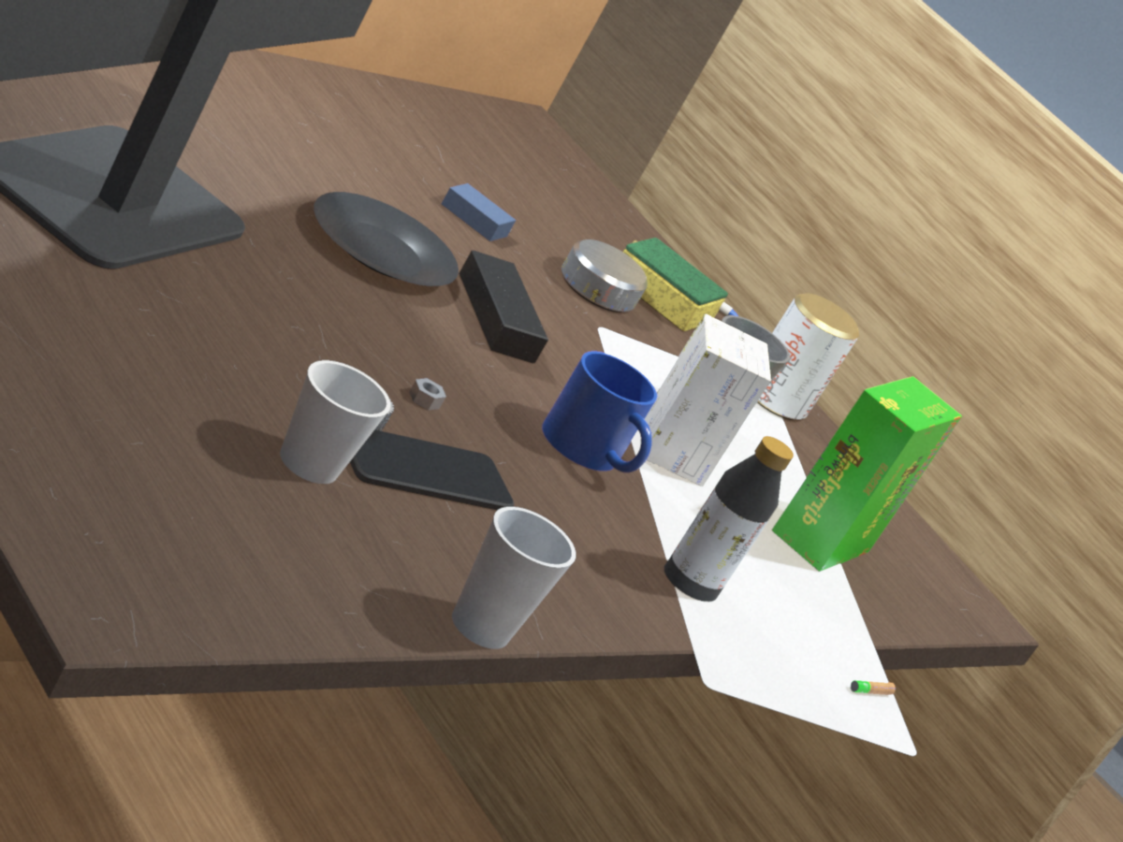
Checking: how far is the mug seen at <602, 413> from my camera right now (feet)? 6.6 feet
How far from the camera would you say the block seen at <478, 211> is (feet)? 7.7 feet
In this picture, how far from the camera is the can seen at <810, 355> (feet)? 7.6 feet
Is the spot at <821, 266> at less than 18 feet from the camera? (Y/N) Y
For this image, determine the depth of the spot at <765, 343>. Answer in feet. 7.3 feet
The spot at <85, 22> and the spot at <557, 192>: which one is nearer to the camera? the spot at <85, 22>
